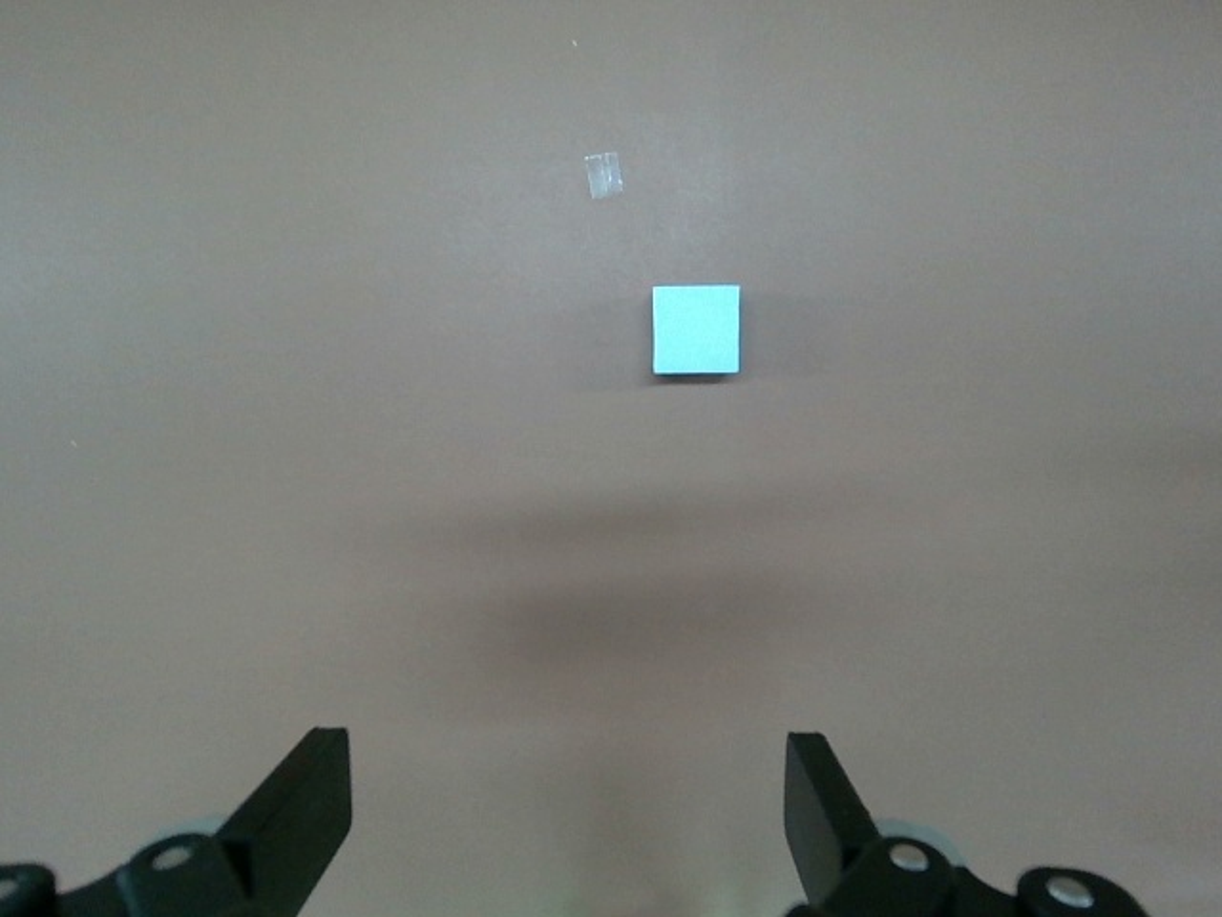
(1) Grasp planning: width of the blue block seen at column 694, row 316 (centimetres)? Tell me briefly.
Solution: About 6.0 cm across.
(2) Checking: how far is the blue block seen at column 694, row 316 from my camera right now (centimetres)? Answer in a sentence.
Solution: The blue block seen at column 694, row 316 sits about 52.5 cm away.
